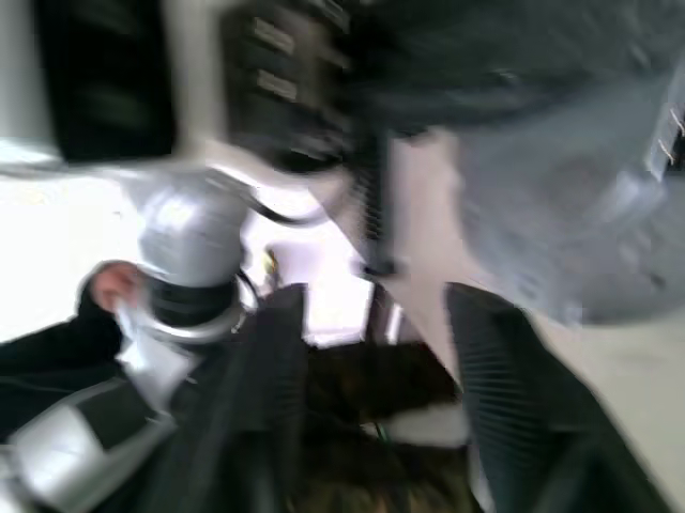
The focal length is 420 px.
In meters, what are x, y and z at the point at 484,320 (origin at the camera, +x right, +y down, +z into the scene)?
(0.027, 0.012, 0.077)

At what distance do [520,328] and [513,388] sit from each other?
1.2 centimetres

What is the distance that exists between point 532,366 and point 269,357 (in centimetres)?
4.2

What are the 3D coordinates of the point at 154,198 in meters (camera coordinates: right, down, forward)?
(-0.084, -0.027, 0.192)

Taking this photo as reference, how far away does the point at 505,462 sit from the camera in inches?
2.60

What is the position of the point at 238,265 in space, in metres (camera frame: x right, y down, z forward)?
(-0.057, 0.005, 0.240)

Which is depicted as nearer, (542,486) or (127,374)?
(542,486)

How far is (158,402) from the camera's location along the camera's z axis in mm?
251

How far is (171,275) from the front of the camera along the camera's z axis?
0.22 metres

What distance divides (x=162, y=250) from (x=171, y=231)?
0.01 metres

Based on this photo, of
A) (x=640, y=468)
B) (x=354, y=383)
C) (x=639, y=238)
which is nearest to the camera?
(x=640, y=468)

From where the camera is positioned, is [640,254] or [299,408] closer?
[299,408]

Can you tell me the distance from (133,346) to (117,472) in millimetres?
71

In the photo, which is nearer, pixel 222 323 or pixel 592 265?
pixel 592 265

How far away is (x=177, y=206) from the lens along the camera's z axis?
7.61 inches

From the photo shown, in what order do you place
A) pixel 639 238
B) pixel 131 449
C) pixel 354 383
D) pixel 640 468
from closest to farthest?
pixel 640 468 < pixel 639 238 < pixel 131 449 < pixel 354 383

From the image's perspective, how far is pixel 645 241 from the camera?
12.9 centimetres

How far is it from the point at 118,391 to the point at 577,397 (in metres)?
0.26

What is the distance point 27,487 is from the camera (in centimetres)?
22.3

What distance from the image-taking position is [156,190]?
7.50 inches

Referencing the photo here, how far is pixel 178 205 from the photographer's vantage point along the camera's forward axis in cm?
19.3

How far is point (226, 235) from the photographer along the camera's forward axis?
8.56 inches
